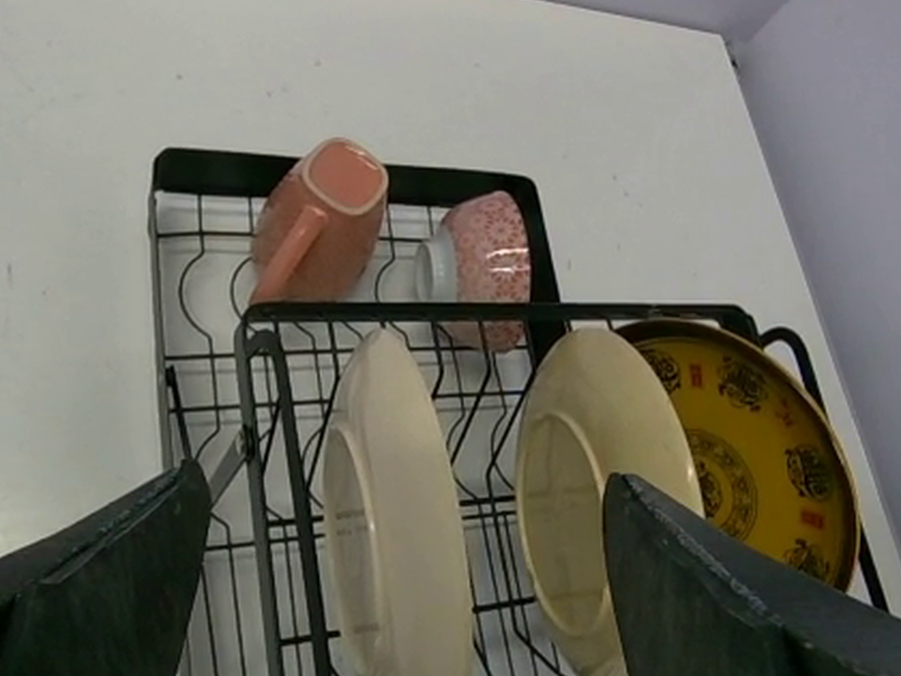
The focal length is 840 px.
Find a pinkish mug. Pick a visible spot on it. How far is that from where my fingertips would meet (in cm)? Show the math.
Where the fingertips would meet: pixel (403, 487), depth ≈ 14.9 cm
Pinkish mug: pixel (318, 230), depth ≈ 51.0 cm
Ahead = object depth − fingertip depth = 51.0 − 14.9 = 36.1 cm
Right of the fingertips ≈ -6.6 cm
Down from the fingertips ≈ -11.3 cm
Total distance = √(ahead² + right² + down²) = √(36.1² + (-6.6)² + (-11.3)²) = 38.4 cm
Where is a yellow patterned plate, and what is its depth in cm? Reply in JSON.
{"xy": [775, 479], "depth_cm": 33.1}
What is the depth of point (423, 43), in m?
0.757
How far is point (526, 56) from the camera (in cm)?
80.7
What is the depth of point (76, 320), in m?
0.548
